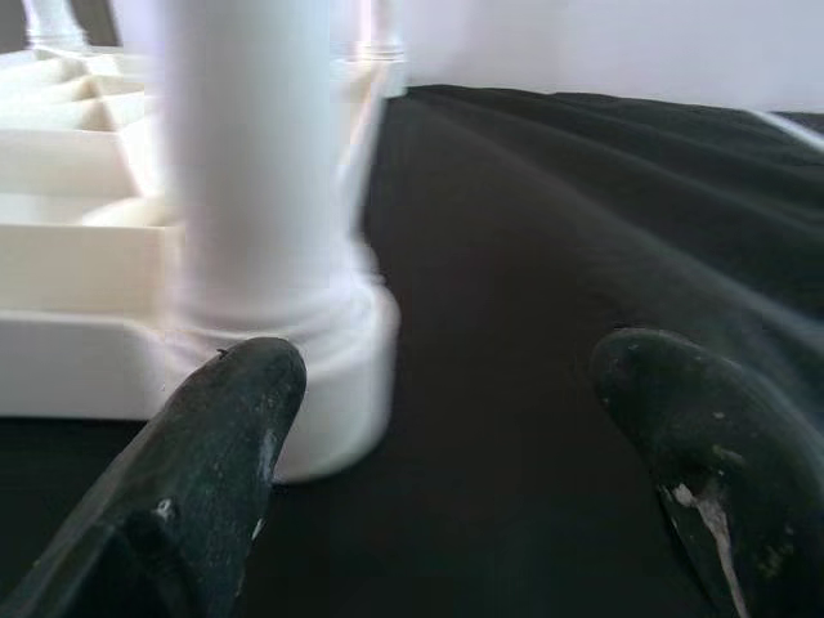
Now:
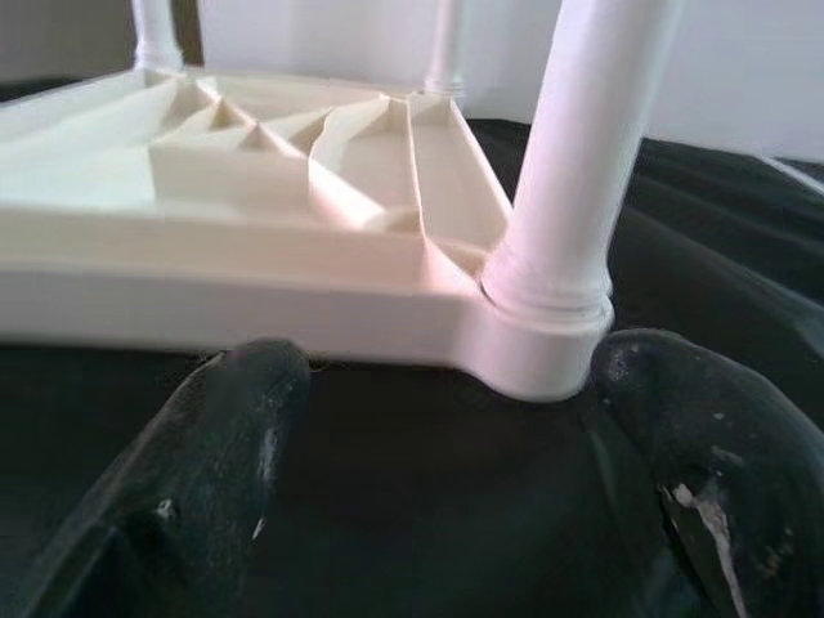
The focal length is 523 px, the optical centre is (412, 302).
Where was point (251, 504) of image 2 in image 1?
on the gripper
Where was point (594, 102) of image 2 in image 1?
out of view
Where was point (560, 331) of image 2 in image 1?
hidden
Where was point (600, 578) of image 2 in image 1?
out of view
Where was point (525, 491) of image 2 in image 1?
out of view
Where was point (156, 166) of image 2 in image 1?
out of view
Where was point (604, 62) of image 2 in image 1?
out of view
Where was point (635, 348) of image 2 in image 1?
on the gripper
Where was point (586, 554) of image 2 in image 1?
out of view
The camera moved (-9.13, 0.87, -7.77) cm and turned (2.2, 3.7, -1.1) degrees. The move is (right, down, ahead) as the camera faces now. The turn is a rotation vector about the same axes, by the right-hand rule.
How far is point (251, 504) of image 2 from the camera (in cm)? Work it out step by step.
In image 1: it moves with the camera, so can't triangulate
Depth ≈ 7.0 cm
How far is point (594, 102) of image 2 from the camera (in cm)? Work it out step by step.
In image 1: out of view, so can't triangulate
Depth ≈ 16.8 cm
